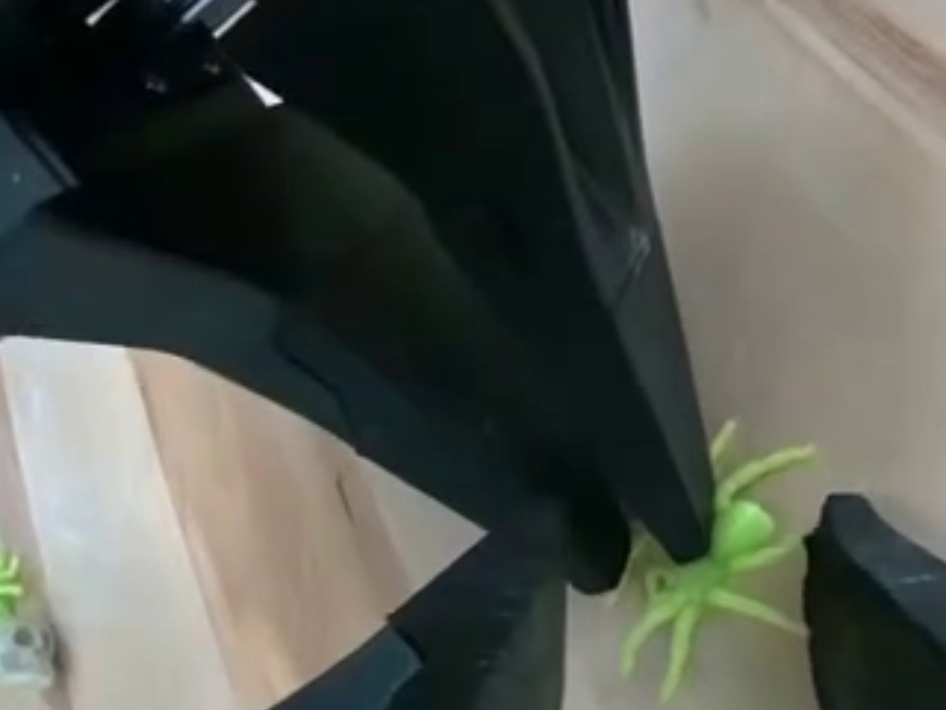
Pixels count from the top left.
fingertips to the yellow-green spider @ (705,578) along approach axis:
0.5 cm
